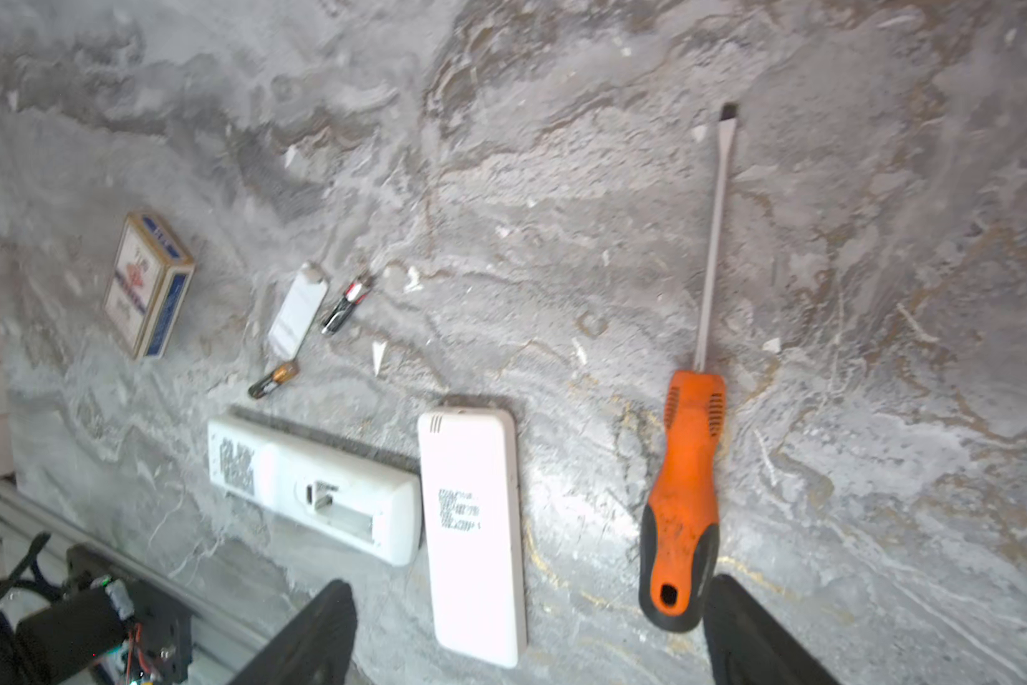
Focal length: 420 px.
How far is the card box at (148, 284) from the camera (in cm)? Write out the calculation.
Actual span ≈ 10.3 cm
Edge pixels: (131, 356), (165, 220)
Apparent span = √((165 - 131)² + (356 - 220)²) = 140 px
Depth = focal length × actual span / apparent span = 420 × 10.3 / 140 = 30.9 cm
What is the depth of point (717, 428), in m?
0.16
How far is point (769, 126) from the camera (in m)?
0.16
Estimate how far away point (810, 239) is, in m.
0.16
